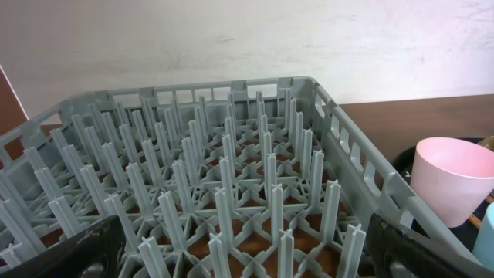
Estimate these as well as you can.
The axial distance from the jaws to the pink cup located at (451, 182) is 13.2cm.
Relative to the end effector, the pink cup located at (451, 182) falls on the right.
